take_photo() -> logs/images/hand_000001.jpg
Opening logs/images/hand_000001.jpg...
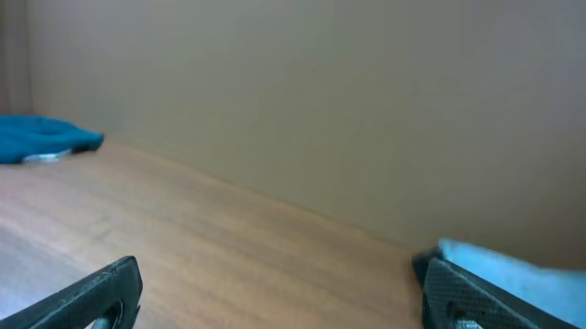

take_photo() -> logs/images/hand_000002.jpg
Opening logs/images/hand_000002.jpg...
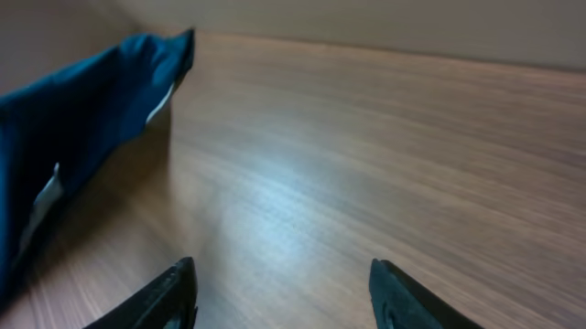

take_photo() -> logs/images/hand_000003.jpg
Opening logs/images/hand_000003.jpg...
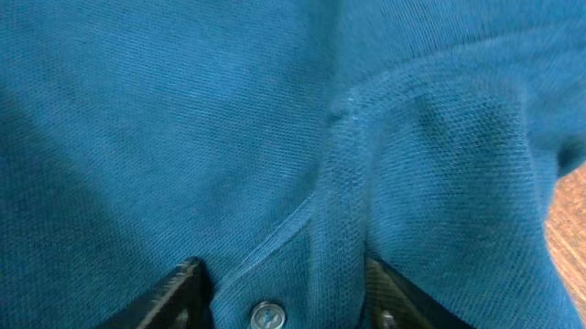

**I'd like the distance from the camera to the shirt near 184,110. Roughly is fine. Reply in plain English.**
The camera sees the shirt near 184,110 at a depth of 103 mm.

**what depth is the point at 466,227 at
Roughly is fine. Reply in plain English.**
From where the picture was taken, the point at 466,227 is about 82 mm away.

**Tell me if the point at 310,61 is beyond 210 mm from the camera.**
No.

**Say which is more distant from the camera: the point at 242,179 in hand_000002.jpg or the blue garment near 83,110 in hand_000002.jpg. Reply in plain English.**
Seen from the camera, of the point at 242,179 in hand_000002.jpg and the blue garment near 83,110 in hand_000002.jpg the further one is the blue garment near 83,110 in hand_000002.jpg.

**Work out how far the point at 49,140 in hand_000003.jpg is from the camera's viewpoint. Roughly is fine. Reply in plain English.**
The camera sees the point at 49,140 in hand_000003.jpg at a depth of 99 mm.

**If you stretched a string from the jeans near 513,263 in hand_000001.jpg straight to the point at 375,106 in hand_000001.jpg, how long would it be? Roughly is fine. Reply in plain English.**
Going straight from the jeans near 513,263 in hand_000001.jpg to the point at 375,106 in hand_000001.jpg covers 346 mm.

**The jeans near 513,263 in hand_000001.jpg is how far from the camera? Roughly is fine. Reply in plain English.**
The distance from the camera to the jeans near 513,263 in hand_000001.jpg is 475 mm.

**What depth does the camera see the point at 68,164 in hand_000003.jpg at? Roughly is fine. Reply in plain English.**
From the lens, the point at 68,164 in hand_000003.jpg is about 98 mm away.

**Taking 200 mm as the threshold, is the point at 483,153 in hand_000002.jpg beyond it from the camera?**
Yes.

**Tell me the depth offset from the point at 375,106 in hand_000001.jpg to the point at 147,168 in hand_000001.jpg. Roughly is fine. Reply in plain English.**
The difference in camera distance, the point at 147,168 in hand_000001.jpg minus the point at 375,106 in hand_000001.jpg, is 125 mm.

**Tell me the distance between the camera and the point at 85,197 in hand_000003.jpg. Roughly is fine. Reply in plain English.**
The point at 85,197 in hand_000003.jpg lies at roughly 96 mm from the camera.

